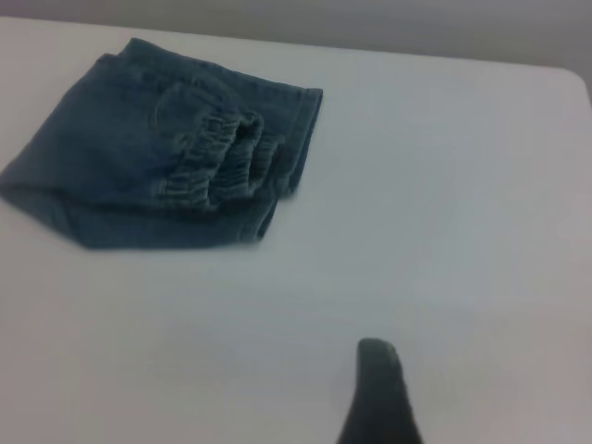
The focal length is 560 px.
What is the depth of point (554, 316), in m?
0.50
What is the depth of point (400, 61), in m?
0.74
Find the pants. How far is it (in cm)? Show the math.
Location: (121, 138)
Edge pixels: (42, 124), (293, 193)
Span in pixels = sqrt((293 - 42)^2 + (193 - 124)^2) = 260 px
Actual span: about 27.1 cm
Depth = focal length * actual span / span in pixels = 560 * 27.1 / 260 = 58.4 cm
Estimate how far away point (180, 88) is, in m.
0.63
